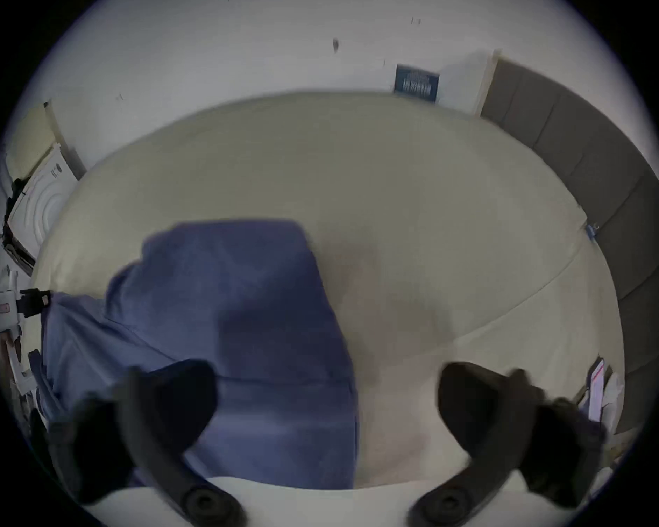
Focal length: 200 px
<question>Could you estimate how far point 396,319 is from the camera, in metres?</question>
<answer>Approx. 0.117 metres.</answer>
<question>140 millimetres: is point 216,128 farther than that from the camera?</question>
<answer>Yes.</answer>
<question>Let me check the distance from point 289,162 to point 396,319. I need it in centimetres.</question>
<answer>Approx. 17.9 centimetres.</answer>
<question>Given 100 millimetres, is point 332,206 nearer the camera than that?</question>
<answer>No.</answer>
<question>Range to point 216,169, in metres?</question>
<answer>Approx. 0.191 metres.</answer>
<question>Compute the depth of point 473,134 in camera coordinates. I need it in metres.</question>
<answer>Approx. 0.265 metres.</answer>
